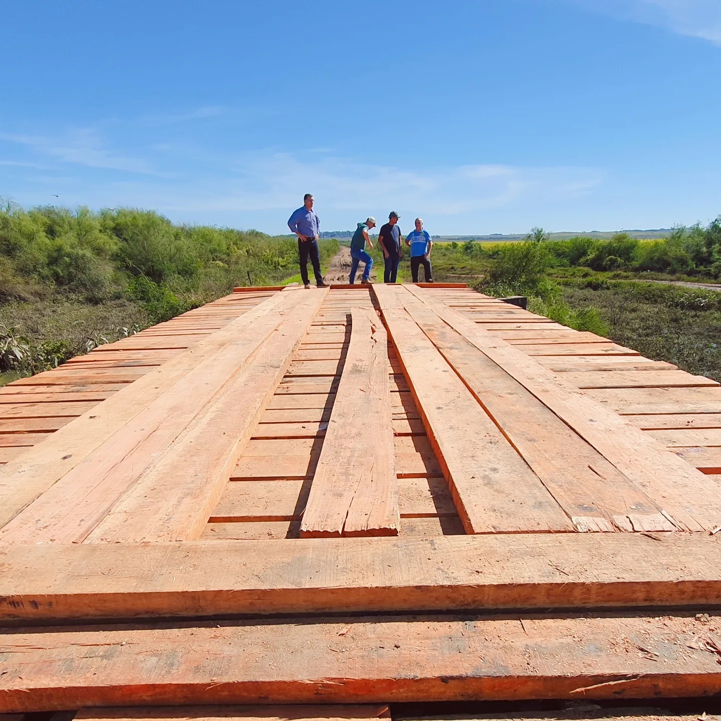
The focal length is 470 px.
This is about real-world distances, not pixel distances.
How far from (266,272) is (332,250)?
28.4m

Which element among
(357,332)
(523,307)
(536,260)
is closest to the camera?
(357,332)

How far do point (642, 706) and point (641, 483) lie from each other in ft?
1.92

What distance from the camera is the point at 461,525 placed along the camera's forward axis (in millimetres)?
1251

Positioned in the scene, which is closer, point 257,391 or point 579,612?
point 579,612

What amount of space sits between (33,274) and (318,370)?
19.9m

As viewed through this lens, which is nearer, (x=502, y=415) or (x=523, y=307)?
(x=502, y=415)

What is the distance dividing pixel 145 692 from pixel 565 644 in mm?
766

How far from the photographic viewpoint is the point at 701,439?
1634mm

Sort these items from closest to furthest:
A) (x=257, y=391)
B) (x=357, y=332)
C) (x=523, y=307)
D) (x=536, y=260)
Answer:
1. (x=257, y=391)
2. (x=357, y=332)
3. (x=523, y=307)
4. (x=536, y=260)

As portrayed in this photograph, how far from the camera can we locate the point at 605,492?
4.12 feet

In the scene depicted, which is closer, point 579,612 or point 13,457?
point 579,612

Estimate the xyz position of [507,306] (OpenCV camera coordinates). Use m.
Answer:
(1.48, -0.54, 4.75)

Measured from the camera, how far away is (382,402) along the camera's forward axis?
1.90 m

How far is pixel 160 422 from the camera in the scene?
68.3 inches

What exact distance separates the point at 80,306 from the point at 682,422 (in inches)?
730

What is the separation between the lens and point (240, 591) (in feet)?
3.10

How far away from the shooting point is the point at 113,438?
63.6 inches

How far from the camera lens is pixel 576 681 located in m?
0.83

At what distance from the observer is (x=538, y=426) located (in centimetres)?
164

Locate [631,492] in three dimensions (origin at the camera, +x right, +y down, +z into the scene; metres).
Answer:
(0.72, 0.35, 1.25)

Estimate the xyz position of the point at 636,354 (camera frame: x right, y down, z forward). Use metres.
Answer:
(1.56, -0.04, 2.67)

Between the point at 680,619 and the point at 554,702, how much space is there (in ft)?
1.02
